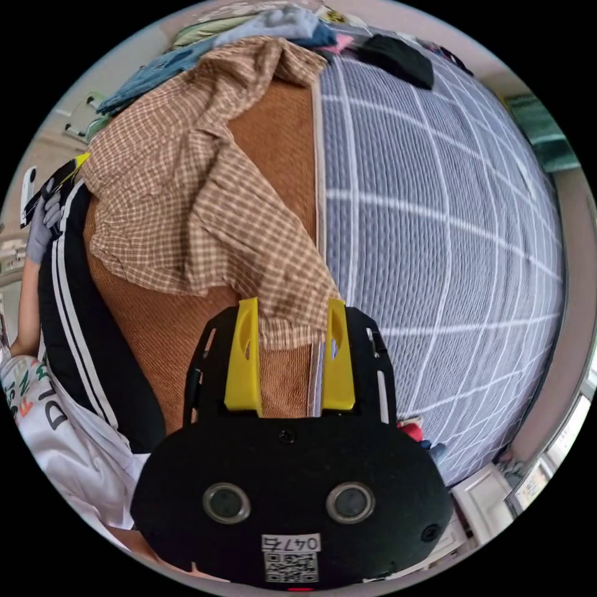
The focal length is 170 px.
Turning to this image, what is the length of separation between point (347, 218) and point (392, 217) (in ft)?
0.22

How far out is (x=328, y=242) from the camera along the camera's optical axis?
0.695 ft

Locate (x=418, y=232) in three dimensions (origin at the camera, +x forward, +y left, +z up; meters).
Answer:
(0.208, -0.169, 0.102)

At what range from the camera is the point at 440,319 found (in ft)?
0.80

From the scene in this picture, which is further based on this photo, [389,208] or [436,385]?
[436,385]

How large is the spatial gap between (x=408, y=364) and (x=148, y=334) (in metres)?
0.45

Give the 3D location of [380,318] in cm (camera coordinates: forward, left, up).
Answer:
(24.0, -11.6, -2.4)

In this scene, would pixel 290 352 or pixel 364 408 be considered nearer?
pixel 364 408

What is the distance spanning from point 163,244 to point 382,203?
30.6cm

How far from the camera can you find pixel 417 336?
250mm

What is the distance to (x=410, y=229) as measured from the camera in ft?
0.68

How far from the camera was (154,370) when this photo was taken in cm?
24.2

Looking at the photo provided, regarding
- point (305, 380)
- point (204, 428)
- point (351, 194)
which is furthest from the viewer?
point (305, 380)

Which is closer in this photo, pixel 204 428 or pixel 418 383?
pixel 204 428

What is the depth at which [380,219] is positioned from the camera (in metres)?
0.20

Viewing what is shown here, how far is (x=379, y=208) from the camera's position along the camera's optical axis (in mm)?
201

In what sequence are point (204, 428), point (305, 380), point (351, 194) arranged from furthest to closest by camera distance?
point (305, 380), point (351, 194), point (204, 428)

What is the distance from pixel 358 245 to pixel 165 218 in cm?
26.8

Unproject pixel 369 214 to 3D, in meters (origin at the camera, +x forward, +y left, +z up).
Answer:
(0.203, -0.089, 0.115)

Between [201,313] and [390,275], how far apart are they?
0.890ft

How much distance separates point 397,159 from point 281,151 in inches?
6.66

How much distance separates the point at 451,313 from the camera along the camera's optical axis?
0.24 meters

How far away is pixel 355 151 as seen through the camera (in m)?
0.18
